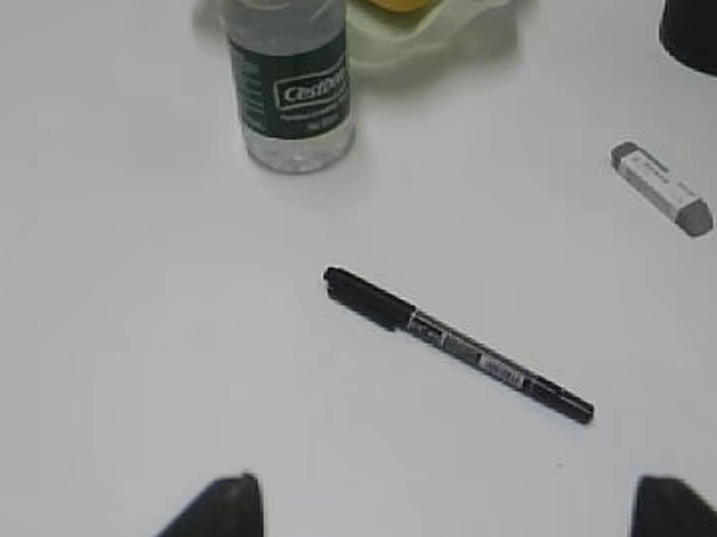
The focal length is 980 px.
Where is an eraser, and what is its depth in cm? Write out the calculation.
Position in the image: (682, 204)
Edge pixels: (617, 148), (708, 228)
Apparent size = √((708 - 617)² + (228 - 148)²) = 121 px
Physical size ≈ 6.5 cm
Distance = focal length · physical size / apparent size = 980 · 6.5 / 121 = 52.6 cm
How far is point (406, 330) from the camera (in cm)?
44.7
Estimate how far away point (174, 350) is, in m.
0.440
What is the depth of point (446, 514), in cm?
39.1
